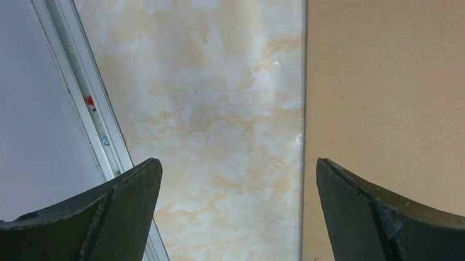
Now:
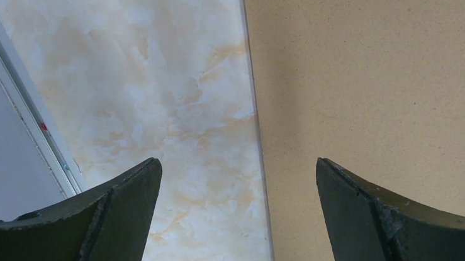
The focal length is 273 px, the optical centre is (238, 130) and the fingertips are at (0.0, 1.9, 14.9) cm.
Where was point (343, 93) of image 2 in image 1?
[390, 93]
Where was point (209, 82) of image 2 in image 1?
[263, 71]
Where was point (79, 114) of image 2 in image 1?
[134, 91]
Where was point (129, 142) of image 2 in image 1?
[178, 122]
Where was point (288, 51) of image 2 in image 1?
[343, 48]
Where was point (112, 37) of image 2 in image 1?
[175, 19]
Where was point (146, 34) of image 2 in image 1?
[209, 20]
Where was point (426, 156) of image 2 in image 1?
[462, 162]
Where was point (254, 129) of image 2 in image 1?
[299, 120]
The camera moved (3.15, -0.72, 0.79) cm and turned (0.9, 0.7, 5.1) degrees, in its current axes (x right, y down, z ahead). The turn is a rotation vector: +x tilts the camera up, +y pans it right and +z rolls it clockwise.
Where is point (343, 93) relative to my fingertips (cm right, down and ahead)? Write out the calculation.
Same point in image 1: (390, 93)
Lens distortion: small
Corrected for the turn = (390, 93) rotated by (-0.9, -0.7, -5.1) degrees = (382, 84)
Shift in x = 382 - 343 = 39 px
Pixels from centre = 382 - 238 = 144 px
Depth = (focal length * move right - pixels from centre * move ahead) / shift = (273 * 3.15 - 144 * 0.79) / 39 = (859.95 - 113.76) / 39 = 746.19 / 39 = 19.1 cm
Right of the camera ≈ 7.5 cm
Down from the camera ≈ -2.6 cm
From the fingertips = (right, down, depth) - fingertips = (7.5, -2.6, 19.1) - (0.0, 1.9, 14.9) = (7.5, -4.5, 4.2) cm
Is that point where the fingertips would close? no
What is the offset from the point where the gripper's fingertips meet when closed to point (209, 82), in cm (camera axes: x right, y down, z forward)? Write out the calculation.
Same point in image 1: (263, 71)
Lens distortion: small
Corrected for the turn = (263, 71) rotated by (-0.9, -0.7, -5.1) degrees = (254, 74)
Shift in x = 254 - 209 = 45 px
Pixels from centre = 254 - 238 = 16 px
Depth = (focal length * move right - pixels from centre * move ahead) / shift = (273 * 3.15 - 16 * 0.79) / 45 = (859.95 - 12.64) / 45 = 847.31 / 45 = 18.8 cm
Right of the camera = (x - centre x) * depth / focal length = (209 - 238) * 18.8 / 273 = -2.0 cm
Down from the camera = (y - centre y) * depth / focal length = (82 - 130) * 18.8 / 273 = -3.3 cm
From the fingertips = (right, down, depth) - fingertips = (-2.0, -3.3, 18.8) - (0.0, 1.9, 14.9) = (-2.0, -5.2, 3.9) cm
Is that point where the fingertips would close? no
